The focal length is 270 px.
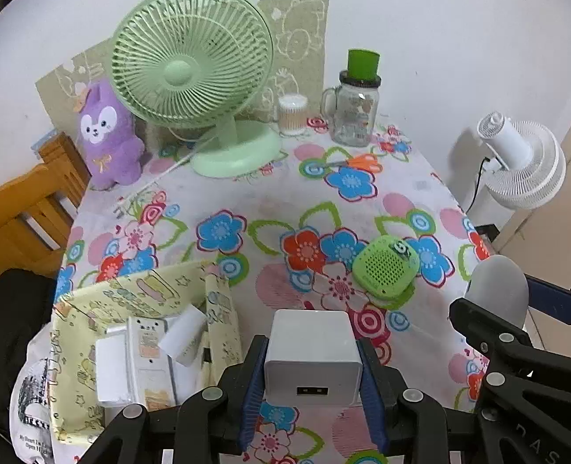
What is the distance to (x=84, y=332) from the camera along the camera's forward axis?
0.238m

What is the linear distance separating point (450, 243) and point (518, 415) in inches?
14.10

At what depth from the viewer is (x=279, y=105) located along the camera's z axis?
48.7 cm

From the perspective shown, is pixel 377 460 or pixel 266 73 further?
pixel 266 73

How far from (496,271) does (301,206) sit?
30.4 centimetres

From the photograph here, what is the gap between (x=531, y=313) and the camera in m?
0.920

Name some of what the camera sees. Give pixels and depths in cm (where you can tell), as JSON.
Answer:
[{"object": "purple plush toy", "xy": [108, 137], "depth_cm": 40.1}, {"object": "white USB charger cube", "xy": [312, 357], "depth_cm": 9.4}, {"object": "yellow patterned box", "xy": [86, 317], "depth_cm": 24.6}, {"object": "wooden chair", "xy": [12, 229]}, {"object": "white floor fan", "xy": [522, 163], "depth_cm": 49.7}, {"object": "green square speaker", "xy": [386, 265], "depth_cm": 32.3}]

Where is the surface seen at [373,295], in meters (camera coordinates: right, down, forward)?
(0.105, 0.074, 0.305)

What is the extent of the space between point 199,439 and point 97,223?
500mm

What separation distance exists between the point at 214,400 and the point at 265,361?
0.107 ft

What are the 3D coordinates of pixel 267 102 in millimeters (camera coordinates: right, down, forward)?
(-44, -281, 540)

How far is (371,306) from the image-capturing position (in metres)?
0.297

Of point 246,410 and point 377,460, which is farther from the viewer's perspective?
point 377,460

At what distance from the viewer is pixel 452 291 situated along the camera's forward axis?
301mm

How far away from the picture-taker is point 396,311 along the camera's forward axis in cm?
29.1

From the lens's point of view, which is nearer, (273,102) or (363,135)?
(363,135)

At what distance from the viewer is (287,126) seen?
1.689 feet

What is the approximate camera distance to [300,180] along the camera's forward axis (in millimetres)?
439
